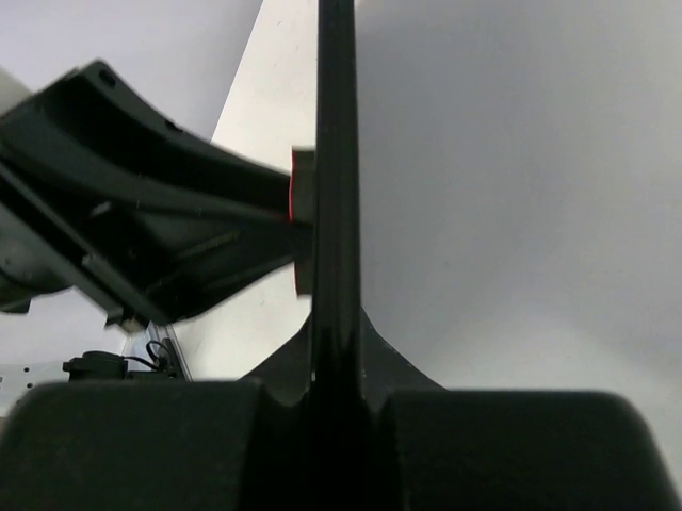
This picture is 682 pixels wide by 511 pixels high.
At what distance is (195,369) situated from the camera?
57.4 centimetres

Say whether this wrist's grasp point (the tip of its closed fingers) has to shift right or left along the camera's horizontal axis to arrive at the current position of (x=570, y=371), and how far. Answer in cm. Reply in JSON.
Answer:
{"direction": "right", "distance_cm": 11.8}

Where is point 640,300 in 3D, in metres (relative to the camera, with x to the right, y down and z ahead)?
(0.141, 0.019, 0.194)

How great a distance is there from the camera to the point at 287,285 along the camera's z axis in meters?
0.433

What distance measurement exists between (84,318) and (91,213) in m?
0.760

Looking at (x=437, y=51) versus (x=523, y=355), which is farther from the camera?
(x=437, y=51)

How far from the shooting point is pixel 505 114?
271 millimetres

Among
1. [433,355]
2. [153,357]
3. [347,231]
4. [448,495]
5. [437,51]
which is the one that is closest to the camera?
[448,495]

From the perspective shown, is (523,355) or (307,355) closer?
(307,355)

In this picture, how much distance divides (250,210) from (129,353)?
770mm

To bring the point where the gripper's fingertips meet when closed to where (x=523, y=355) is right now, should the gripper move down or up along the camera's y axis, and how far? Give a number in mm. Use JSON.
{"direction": "down", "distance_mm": 35}

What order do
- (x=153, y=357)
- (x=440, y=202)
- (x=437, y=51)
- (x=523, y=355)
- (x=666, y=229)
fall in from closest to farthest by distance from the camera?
(x=666, y=229), (x=523, y=355), (x=440, y=202), (x=437, y=51), (x=153, y=357)

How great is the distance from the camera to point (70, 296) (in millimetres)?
763

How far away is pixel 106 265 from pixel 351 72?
0.416 feet

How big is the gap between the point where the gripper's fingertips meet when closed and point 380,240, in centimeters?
19.5

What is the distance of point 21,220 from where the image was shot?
15.4 cm

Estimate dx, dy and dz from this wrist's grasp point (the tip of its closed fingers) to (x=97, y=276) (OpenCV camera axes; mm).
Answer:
(-99, -11, 20)

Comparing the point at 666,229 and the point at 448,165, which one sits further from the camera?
the point at 448,165

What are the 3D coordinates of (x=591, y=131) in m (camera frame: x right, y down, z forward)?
(0.137, -0.071, 0.226)

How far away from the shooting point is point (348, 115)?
3.68 inches

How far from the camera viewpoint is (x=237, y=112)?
66.0cm

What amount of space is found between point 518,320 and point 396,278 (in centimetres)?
10.1

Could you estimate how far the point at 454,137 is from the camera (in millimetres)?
300

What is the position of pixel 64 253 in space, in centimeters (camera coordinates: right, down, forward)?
(-11.1, -0.3, 16.5)

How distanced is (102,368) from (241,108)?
42.3 cm

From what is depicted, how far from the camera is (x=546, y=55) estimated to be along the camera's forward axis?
0.257 meters

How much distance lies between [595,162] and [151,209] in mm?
221
